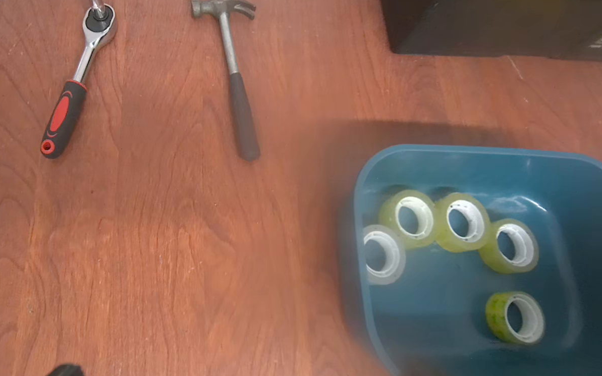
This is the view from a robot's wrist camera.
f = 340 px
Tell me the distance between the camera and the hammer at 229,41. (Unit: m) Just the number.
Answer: 0.330
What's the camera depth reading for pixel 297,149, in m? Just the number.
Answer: 0.331
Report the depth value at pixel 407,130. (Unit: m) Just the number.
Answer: 0.371
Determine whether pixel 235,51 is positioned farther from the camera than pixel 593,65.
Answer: no
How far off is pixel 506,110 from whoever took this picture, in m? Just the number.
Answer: 0.411
